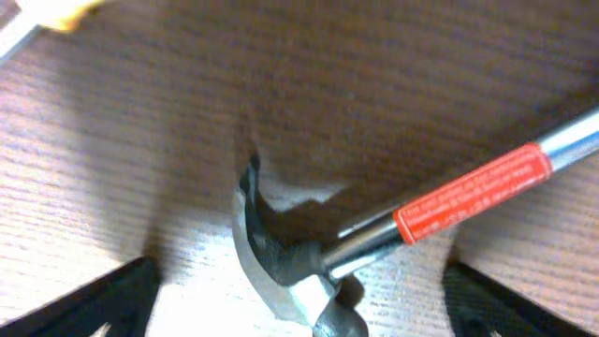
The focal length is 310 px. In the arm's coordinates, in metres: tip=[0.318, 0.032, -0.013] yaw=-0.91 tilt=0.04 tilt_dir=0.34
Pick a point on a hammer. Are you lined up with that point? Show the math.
Hammer: at (309, 257)
Spot straight below the gripper: (298, 276)
Gap right in the picture ≈ 0.003 m
Gap up in the picture ≈ 0.015 m
Picture right, in the arm's axes = (cos(yaw), sin(yaw)) = (cos(-0.91), sin(-0.91)) = (0.614, -0.790)
Picture up, in the arm's axes = (-sin(yaw), cos(yaw)) = (0.790, 0.614)
Move = gap right × picture right + gap up × picture up = 0.003 × (0.614, -0.790) + 0.015 × (0.790, 0.614) = (0.014, 0.007) m
New position = tip + move = (0.318, 0.032) + (0.014, 0.007) = (0.332, 0.039) m
Distance to move = √(0.014² + 0.007²) = 0.016 m
Lined up (within 0.02 m)? 0.016 < 0.02, so yes
